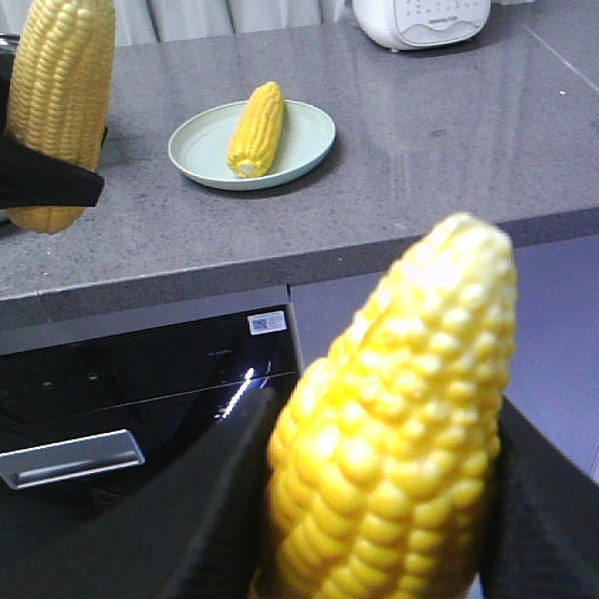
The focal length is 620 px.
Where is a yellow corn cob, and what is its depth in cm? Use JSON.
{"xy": [384, 446], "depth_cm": 8.4}
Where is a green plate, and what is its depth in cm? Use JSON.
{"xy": [199, 142], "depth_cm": 76.6}
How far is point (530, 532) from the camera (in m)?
0.079
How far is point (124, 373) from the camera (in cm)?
74.2
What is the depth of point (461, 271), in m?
0.088
